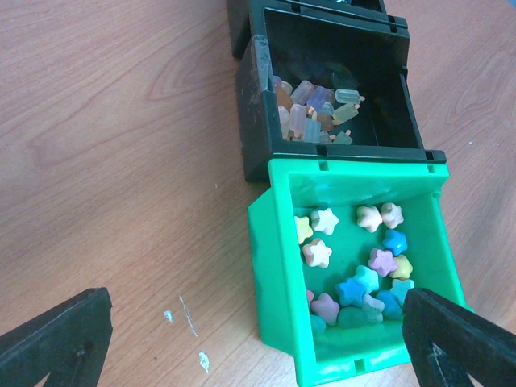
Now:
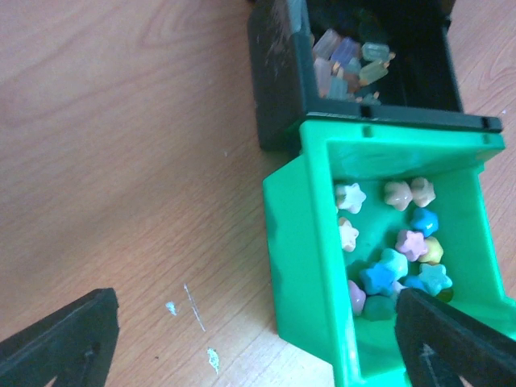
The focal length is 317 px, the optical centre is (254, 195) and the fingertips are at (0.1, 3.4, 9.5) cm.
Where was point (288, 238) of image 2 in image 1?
[266, 255]
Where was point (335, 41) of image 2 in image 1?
[310, 89]
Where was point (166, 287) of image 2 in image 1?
[164, 298]
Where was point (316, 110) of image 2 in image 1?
[280, 151]
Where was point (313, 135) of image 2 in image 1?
[277, 170]
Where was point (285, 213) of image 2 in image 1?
[263, 234]
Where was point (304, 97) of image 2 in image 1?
[270, 141]
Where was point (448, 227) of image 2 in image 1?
[416, 246]
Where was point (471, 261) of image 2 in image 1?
[436, 276]
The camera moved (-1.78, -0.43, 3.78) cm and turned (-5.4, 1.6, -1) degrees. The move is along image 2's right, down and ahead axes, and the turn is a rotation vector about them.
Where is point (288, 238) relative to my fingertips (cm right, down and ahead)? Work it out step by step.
In image 1: (266, 255)
Lens distortion: small
With the camera's turn undone = (266, 255) rotated by (5.4, -1.6, 1) degrees = (256, 225)
Shift in x = 256 - 288 = -32 px
Pixels from centre = 256 - 254 = 2 px
Depth = (focal length · move right - pixels from centre · move ahead) / shift = (317 · (-1.78) - 2 · 3.78) / (-32) = (-564.26 - 7.56) / (-32) = -571.82 / (-32) = 17.9 cm
Right of the camera = (x - centre x) · depth / focal length = (288 - 254) · 17.9 / 317 = 1.9 cm
Down from the camera = (y - centre y) · depth / focal length = (238 - 195) · 17.9 / 317 = 2.4 cm
From the fingertips = (right, down, depth) - fingertips = (1.9, 2.4, 17.9) - (0.1, 3.4, 9.5) = (1.8, -1.0, 8.4) cm
Would closing now pinch that exact spot? no
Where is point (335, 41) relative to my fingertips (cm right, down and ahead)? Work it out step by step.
In image 1: (310, 89)
Lens distortion: small
With the camera's turn undone = (310, 89) rotated by (5.4, -1.6, 1) degrees = (305, 56)
Shift in x = 305 - 335 = -30 px
Pixels from centre = 305 - 254 = 51 px
Depth = (focal length · move right - pixels from centre · move ahead) / shift = (317 · (-1.78) - 51 · 3.78) / (-30) = (-564.26 - 192.78) / (-30) = -757.04 / (-30) = 25.2 cm
Right of the camera ≈ 6.5 cm
Down from the camera ≈ -12.4 cm
From the fingertips = (right, down, depth) - fingertips = (6.5, -12.4, 25.2) - (0.1, 3.4, 9.5) = (6.4, -15.8, 15.7) cm
Would closing now pinch that exact spot? no
